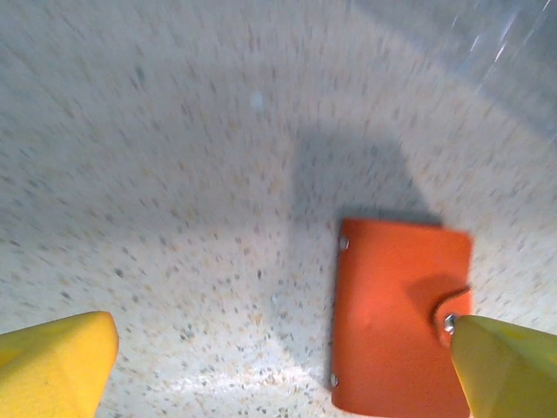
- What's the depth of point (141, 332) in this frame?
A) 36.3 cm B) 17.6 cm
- B)
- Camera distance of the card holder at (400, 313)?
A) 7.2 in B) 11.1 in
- A)
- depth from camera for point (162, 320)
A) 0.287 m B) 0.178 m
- B)
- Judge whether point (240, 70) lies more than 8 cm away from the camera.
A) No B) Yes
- B)
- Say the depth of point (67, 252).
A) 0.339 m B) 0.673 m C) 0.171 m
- C)
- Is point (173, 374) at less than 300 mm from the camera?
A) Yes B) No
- A)
